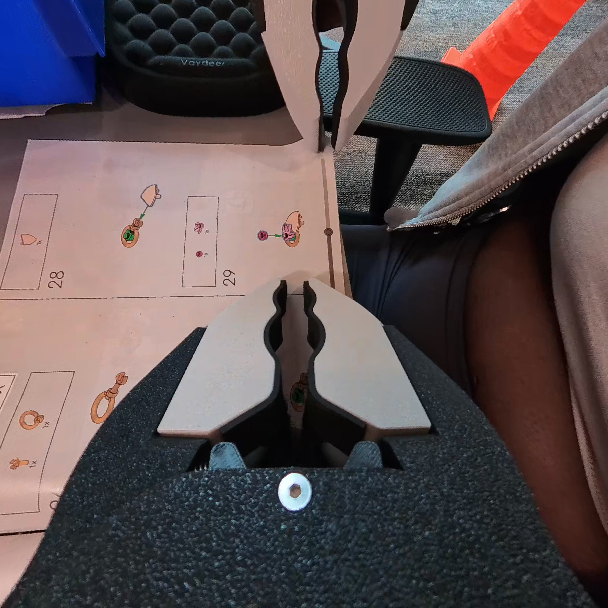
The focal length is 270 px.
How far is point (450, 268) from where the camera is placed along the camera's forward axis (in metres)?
0.206

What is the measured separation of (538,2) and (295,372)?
1322 mm

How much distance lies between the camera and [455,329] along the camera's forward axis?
0.184 meters

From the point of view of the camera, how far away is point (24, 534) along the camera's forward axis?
0.355 feet

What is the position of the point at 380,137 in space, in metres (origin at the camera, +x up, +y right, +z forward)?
(0.168, 0.077, 0.277)

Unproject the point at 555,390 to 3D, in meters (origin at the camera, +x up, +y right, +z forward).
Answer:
(-0.042, 0.123, 0.140)

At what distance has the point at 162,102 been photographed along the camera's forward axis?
0.523 ft

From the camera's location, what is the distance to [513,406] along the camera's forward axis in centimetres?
14.9

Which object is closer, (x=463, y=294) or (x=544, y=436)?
(x=544, y=436)

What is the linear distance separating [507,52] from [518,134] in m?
1.116

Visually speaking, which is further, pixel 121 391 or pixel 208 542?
pixel 121 391

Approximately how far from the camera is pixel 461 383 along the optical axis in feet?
0.568

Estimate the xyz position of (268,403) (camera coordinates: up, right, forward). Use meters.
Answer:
(-0.025, -0.009, 0.070)

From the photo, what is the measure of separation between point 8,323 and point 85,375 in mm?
46

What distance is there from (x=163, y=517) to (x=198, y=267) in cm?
11.7

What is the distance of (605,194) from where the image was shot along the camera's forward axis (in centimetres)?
12.1

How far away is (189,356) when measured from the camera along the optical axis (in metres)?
0.083

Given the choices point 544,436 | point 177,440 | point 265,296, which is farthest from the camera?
point 544,436

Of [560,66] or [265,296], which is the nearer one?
[265,296]

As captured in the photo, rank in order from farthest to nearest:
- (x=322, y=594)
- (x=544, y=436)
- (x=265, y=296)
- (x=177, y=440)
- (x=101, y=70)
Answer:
(x=101, y=70) > (x=544, y=436) > (x=265, y=296) > (x=177, y=440) > (x=322, y=594)

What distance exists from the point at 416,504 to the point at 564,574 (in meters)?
0.023

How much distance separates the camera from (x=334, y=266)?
15.3cm

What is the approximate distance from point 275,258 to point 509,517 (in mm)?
129
